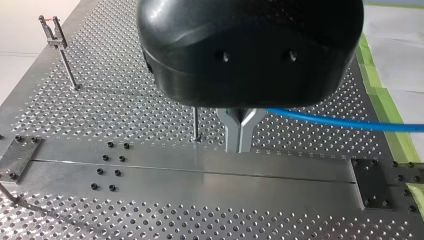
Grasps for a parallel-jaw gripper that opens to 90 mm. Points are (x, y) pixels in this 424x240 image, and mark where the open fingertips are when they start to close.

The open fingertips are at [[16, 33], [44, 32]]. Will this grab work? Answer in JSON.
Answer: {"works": false, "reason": "finger_hits_object"}

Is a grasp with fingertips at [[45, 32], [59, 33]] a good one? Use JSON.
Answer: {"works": false, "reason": "too_narrow"}

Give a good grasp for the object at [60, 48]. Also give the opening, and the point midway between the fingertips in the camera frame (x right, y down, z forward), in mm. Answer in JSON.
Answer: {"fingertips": [[39, 36], [66, 26]], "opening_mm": 51, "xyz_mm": [-306, -185, 576]}

